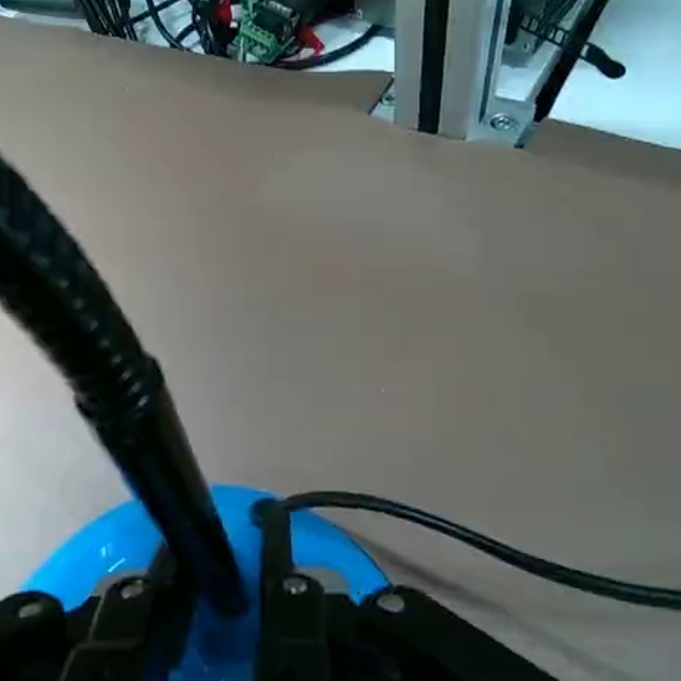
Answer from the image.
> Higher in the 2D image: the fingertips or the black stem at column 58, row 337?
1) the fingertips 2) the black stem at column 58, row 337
2
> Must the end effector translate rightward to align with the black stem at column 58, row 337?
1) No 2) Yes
1
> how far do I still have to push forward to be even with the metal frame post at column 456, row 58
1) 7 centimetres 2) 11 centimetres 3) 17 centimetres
2
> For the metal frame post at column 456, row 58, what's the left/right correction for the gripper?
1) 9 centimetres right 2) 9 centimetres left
1
